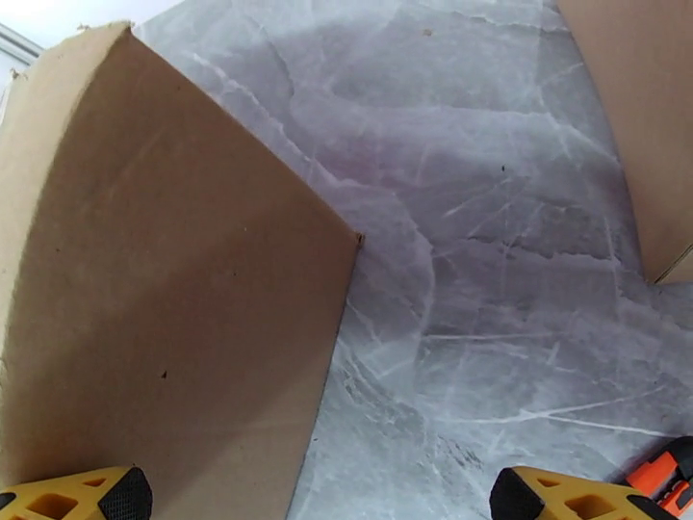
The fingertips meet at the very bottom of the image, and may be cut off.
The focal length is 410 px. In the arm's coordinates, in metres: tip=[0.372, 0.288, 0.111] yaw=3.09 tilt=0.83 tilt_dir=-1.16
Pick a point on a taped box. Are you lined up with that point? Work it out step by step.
Taped box: pixel (145, 281)
Going straight down, the gripper lands at: (419, 444)
Gap right in the picture ≈ -0.039 m
Gap up in the picture ≈ 0.052 m
Picture right, in the arm's axes = (cos(yaw), sin(yaw)) = (cos(3.09), sin(3.09)) = (-0.999, 0.052)
Picture up, in the arm's axes = (-sin(yaw), cos(yaw)) = (-0.052, -0.999)
Move = gap right · picture right + gap up · picture up = -0.039 · (-0.999, 0.052) + 0.052 · (-0.052, -0.999) = (0.036, -0.054) m
Goal = tip + move = (0.372, 0.288) + (0.036, -0.054) = (0.408, 0.234) m
Length of the move = √(0.036² + (-0.054)²) = 0.065 m
Lined up (within 0.02 m)? 0.065 ≥ 0.02, so no
